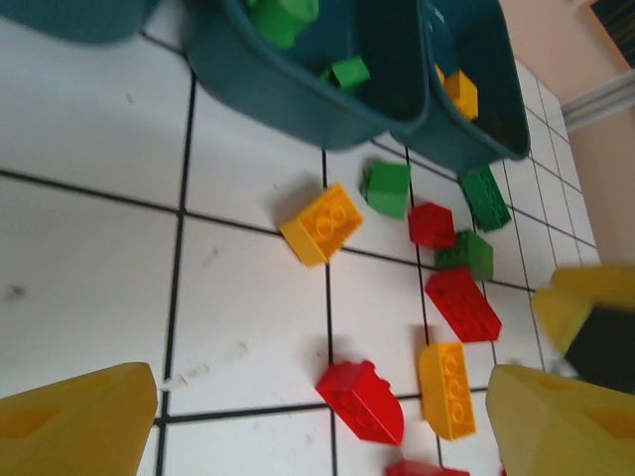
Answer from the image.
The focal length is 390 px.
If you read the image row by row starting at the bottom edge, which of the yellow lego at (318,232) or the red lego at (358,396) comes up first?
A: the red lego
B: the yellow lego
A: the red lego
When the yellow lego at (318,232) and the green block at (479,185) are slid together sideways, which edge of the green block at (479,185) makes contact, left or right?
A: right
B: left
B: left
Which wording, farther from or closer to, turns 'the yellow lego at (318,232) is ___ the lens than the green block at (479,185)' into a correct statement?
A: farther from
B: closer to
B: closer to
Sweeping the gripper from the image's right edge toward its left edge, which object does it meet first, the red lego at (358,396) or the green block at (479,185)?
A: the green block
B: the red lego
A: the green block
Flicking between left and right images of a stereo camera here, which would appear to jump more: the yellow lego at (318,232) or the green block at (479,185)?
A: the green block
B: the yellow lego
B: the yellow lego
